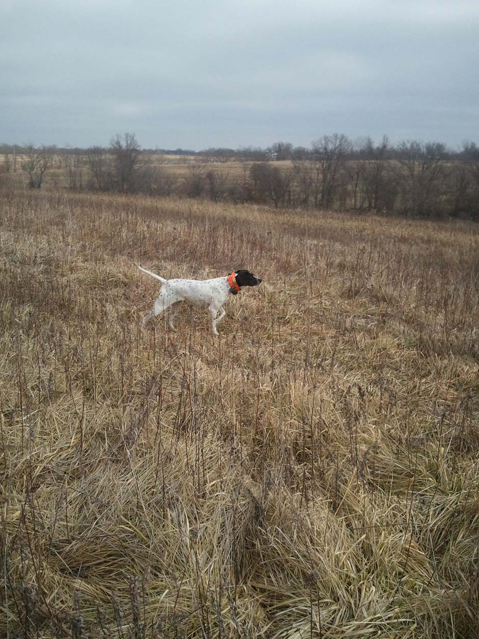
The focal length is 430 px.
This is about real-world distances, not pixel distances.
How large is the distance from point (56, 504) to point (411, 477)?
2.01 meters

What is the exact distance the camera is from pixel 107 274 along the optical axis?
6.29 metres

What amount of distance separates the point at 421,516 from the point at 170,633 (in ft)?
4.43

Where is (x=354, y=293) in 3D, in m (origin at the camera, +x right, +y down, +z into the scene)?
(1.77, -0.40, 6.61)

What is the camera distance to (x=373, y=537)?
205 cm

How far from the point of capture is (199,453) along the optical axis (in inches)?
100

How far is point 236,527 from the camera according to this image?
6.86 feet

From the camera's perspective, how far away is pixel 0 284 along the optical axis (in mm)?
5041

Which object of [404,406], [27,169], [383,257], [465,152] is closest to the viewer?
[404,406]

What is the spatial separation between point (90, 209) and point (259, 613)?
10.9 metres

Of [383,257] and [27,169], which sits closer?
[383,257]

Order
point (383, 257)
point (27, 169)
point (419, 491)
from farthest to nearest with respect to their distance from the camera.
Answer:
point (27, 169), point (383, 257), point (419, 491)

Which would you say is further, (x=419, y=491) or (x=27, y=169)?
(x=27, y=169)

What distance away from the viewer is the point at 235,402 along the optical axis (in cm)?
312

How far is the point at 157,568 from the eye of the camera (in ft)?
6.42

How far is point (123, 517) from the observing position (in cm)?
211

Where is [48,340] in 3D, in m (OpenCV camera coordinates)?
(-1.63, 0.18, 3.67)

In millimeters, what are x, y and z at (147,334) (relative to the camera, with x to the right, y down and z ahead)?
(-944, 157, 4436)

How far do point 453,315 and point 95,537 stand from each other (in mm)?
4863

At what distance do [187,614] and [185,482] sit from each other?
2.29 ft

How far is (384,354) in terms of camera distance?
445 centimetres

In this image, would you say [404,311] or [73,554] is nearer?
[73,554]

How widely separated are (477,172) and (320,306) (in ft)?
105
